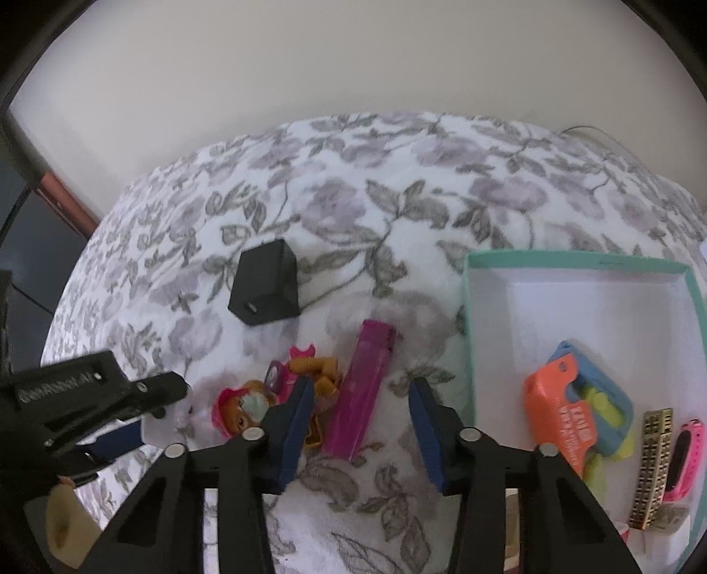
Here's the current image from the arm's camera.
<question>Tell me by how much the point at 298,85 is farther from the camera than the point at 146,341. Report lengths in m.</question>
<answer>0.081</answer>
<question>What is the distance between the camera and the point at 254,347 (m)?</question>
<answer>0.179</answer>
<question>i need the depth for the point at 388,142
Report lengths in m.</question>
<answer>0.249</answer>
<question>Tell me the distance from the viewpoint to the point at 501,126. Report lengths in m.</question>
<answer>0.233</answer>
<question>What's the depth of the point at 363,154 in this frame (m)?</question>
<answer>0.247</answer>
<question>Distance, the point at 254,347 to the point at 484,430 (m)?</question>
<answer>0.155</answer>
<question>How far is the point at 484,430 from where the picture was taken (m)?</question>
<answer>0.124</answer>
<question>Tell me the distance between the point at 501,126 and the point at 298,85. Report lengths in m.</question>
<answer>0.287</answer>
